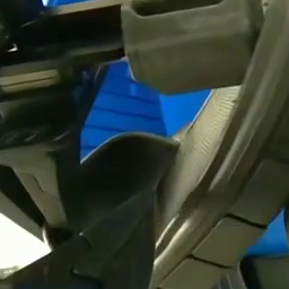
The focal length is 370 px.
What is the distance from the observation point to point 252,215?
103 millimetres

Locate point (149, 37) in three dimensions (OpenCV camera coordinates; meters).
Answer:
(0.002, -0.027, 0.093)

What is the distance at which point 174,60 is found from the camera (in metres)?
0.096

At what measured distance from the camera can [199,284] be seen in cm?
12.3

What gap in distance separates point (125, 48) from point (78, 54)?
0.065ft

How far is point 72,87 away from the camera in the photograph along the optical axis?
12.4 cm

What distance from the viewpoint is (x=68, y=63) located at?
0.112 m

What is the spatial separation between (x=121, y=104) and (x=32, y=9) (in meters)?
0.482

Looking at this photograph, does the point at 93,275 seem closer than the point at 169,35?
Yes

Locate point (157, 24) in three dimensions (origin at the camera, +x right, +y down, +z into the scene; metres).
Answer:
(0.004, -0.030, 0.093)

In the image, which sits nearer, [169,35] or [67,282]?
[67,282]

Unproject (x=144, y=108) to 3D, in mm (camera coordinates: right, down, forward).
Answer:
(3, -60, 621)

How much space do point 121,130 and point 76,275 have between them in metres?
0.513

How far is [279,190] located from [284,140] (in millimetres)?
15

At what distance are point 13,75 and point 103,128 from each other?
43.4 cm

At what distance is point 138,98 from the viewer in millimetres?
622

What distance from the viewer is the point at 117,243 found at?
0.073 metres

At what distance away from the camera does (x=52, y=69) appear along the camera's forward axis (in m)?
0.113

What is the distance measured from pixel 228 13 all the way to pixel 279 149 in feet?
0.121

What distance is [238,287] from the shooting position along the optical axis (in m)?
0.445
